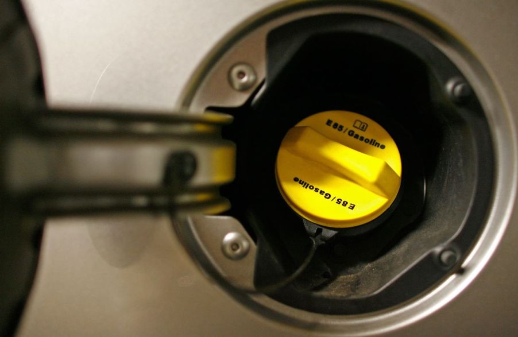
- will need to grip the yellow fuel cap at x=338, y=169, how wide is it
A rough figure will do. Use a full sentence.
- A grasp on the yellow fuel cap at x=338, y=169 requires a jaw opening of about 7 cm.
